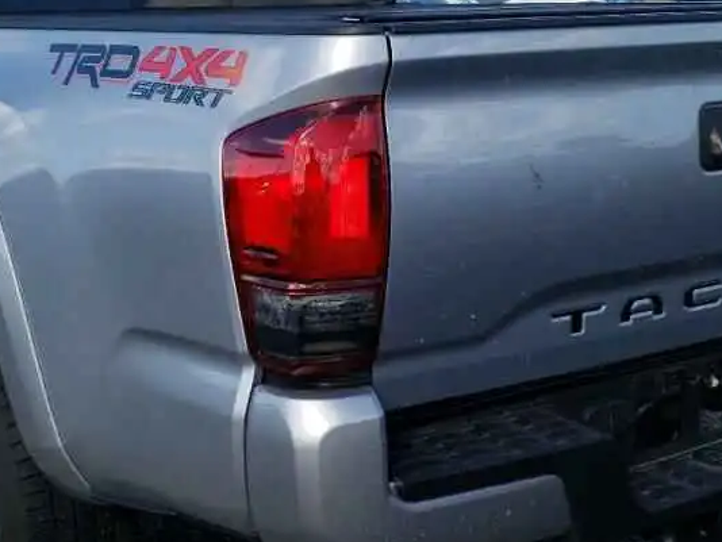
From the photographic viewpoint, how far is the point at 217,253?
2284 mm

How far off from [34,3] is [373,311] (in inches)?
71.8

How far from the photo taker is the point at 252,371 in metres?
2.29

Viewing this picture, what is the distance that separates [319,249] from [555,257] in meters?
0.47

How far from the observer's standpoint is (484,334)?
242 centimetres

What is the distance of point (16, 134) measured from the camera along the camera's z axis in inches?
106

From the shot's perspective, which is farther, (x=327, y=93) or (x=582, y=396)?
(x=582, y=396)

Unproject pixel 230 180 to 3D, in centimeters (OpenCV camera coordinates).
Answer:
(-21, -14, 224)

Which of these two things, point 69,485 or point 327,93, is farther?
point 69,485

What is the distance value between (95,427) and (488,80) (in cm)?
93

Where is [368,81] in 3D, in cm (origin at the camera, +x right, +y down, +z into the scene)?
(1, -29, 219)

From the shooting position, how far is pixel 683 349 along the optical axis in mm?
2765

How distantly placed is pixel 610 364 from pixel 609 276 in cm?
17

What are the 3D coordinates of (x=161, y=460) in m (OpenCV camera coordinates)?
(-0.35, 0.33, 2.46)

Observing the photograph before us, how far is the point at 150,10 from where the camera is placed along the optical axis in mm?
3826

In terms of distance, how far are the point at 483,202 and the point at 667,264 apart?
1.59 ft

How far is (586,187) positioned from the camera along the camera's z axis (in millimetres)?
2472

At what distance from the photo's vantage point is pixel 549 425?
2.54m

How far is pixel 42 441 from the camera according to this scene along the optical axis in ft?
8.75

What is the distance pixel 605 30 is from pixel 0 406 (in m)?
1.37
